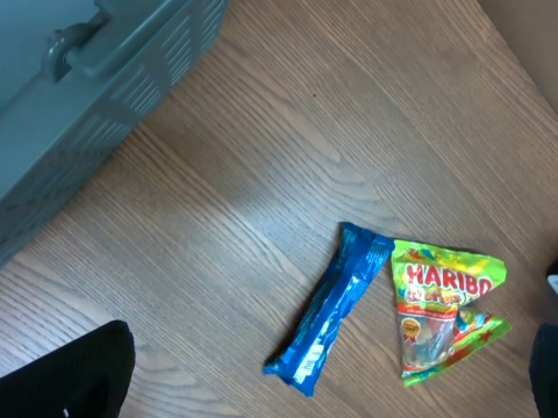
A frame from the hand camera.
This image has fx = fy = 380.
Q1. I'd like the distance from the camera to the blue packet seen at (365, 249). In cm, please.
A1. It's about 38.9 centimeters away.

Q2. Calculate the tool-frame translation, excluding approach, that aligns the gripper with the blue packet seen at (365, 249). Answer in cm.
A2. It's 3.9 centimeters to the right and 13.5 centimeters down.

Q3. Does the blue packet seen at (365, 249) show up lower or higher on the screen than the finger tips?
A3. In the picture, the blue packet seen at (365, 249) appears higher than the finger tips.

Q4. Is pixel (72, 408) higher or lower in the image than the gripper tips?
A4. Pixel (72, 408) is lower in the image.

